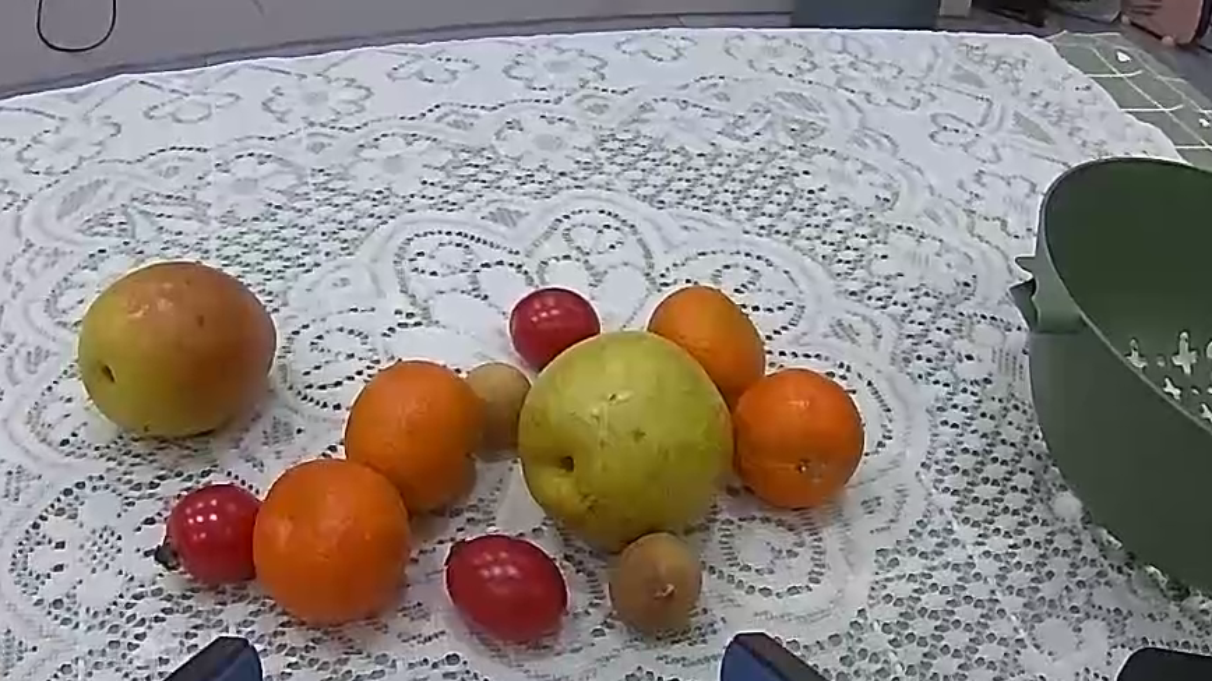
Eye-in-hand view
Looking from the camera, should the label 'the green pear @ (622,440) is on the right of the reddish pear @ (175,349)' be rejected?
No
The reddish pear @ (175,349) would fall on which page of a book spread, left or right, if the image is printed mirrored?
Right
